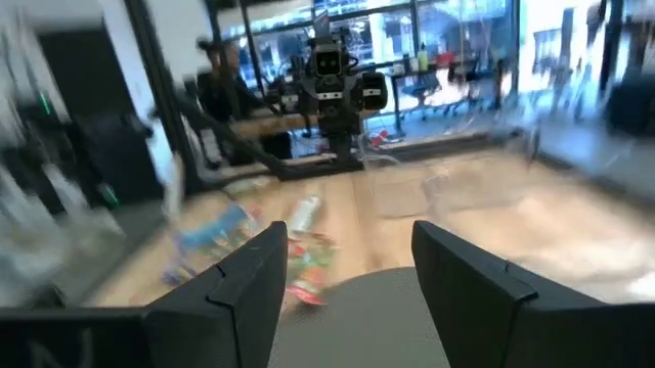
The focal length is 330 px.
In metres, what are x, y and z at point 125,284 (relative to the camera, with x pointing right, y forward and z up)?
(-0.285, 0.471, -0.145)

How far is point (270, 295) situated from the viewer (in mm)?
84

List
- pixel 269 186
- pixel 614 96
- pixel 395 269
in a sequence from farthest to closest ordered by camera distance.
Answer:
pixel 614 96 → pixel 269 186 → pixel 395 269

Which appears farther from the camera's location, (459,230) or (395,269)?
(459,230)

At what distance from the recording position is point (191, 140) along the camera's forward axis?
0.75m

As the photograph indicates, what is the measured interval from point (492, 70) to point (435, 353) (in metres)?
4.32

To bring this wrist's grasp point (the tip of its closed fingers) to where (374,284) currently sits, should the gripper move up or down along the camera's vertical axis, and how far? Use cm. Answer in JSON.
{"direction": "down", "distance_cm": 9.8}

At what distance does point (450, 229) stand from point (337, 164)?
1.198ft

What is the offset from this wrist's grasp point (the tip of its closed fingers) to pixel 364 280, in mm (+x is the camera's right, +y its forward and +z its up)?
(35, 280, -96)

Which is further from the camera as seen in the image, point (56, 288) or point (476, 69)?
point (476, 69)

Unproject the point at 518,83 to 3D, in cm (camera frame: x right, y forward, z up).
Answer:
(227.3, 389.9, 117.0)

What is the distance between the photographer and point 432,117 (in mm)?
4051

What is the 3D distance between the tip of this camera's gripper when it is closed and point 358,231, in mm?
397

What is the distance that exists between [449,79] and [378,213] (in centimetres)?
386.7

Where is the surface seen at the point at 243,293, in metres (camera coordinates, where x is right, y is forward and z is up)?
(-0.016, 0.065, -0.022)

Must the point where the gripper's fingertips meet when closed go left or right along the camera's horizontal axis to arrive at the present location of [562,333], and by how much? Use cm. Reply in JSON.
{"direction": "right", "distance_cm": 2.4}

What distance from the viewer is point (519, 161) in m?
0.65

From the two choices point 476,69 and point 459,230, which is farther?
point 476,69

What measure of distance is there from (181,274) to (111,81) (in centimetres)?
332.0

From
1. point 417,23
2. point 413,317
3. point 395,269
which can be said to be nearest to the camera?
point 413,317

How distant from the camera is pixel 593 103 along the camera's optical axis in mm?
3437

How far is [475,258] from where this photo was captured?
0.08 metres

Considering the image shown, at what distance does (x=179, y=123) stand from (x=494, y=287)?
761 millimetres

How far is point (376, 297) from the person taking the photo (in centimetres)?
35.8

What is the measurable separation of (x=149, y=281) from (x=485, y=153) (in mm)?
679

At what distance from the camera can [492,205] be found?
1.656ft

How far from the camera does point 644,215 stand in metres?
0.41
